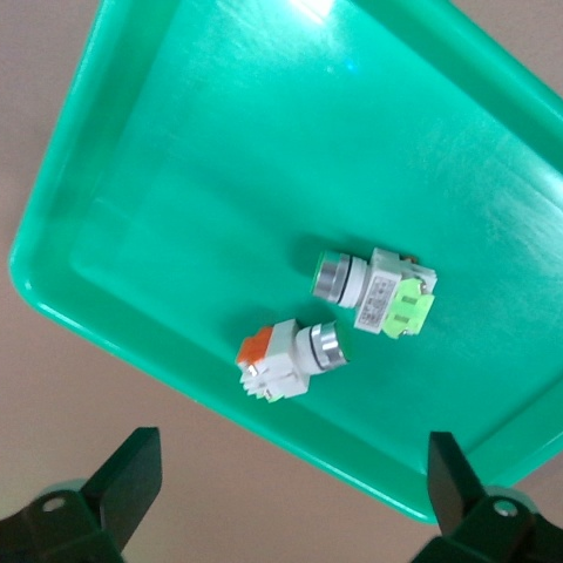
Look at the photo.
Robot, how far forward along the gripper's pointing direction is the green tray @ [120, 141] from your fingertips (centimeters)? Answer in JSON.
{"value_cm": 8.7}
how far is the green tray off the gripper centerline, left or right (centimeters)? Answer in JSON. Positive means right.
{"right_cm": -9.8}
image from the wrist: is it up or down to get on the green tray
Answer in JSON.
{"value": "up"}
